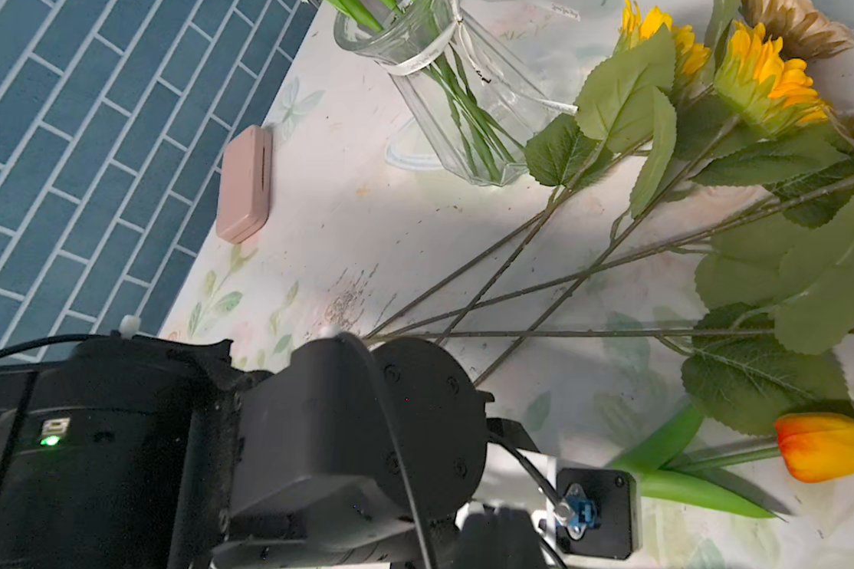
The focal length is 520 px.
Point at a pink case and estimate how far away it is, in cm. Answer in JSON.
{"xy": [244, 195], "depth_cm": 66.1}
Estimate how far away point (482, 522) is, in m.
0.088
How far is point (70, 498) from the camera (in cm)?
13.9
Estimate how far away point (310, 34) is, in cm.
81.0
